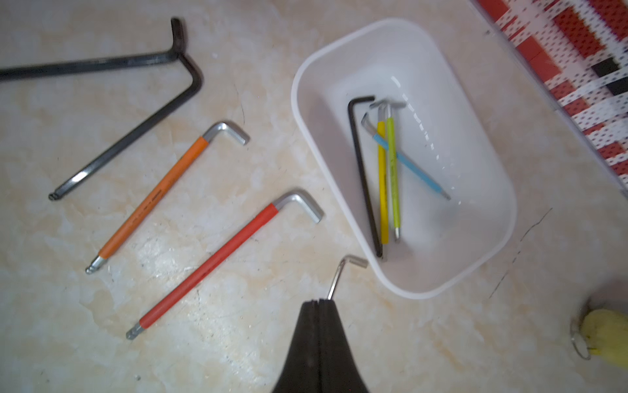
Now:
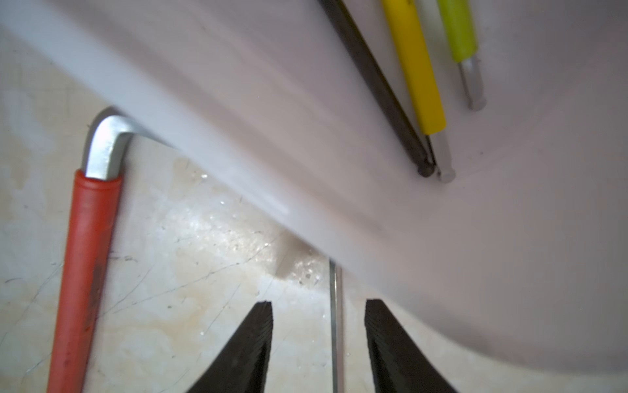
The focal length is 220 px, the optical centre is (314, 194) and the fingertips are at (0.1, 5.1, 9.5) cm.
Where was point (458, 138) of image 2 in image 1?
[391, 249]
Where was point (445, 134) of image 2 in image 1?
[387, 246]
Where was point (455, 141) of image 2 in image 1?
[390, 249]
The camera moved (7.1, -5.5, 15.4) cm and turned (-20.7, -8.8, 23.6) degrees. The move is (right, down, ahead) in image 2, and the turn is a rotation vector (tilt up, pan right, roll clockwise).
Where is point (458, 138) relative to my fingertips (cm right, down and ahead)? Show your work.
Same point in image 1: (391, 249)
Lens distortion: small
Without the rotation = (391, 249) rotated by (20.7, 8.8, -23.6) degrees = (431, 126)
Shift in x = 431 - 458 = -27 px
Pixels from centre = 431 - 314 = 117 px
Depth = (focal length * move right - pixels from centre * move ahead) / shift = (220 * 7.1 - 117 * 15.4) / (-27) = (1562 - 1801.8) / (-27) = -239.8 / (-27) = 8.9 cm
Right of the camera: about 5.8 cm
Down from the camera: about -2.1 cm
Offset = (right, down, depth) - fingertips = (5.8, -2.1, 8.9) - (0.1, 5.1, 9.5) = (5.7, -7.2, -0.6) cm
Between the fingers? no
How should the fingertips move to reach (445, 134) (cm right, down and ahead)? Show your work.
Same point in image 1: (387, 246)
Lens distortion: small, but non-square pixels can throw off triangulation
Depth by eye: about 9.2 cm
Right of the camera: about 5.5 cm
Down from the camera: about -2.3 cm
Offset = (right, down, depth) - fingertips = (5.5, -2.3, 9.2) - (0.1, 5.1, 9.5) = (5.4, -7.4, -0.3) cm
Between the fingers? no
